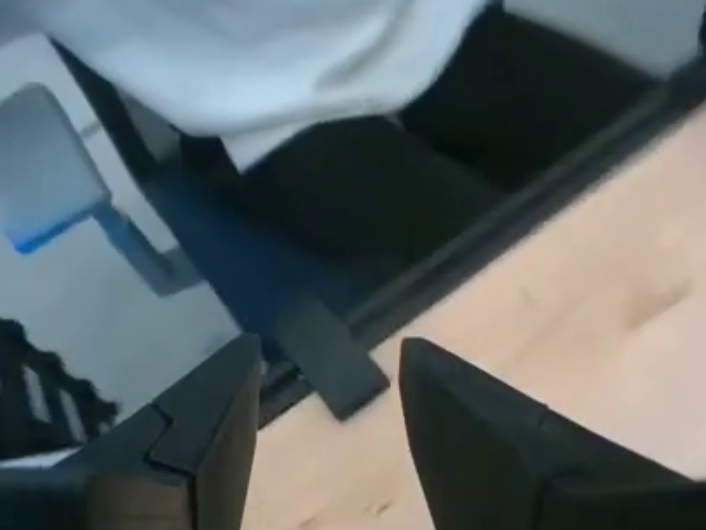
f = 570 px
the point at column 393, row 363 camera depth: 22.8 centimetres
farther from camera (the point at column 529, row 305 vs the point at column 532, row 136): The point at column 532, row 136
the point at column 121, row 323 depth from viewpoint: 120.0 centimetres
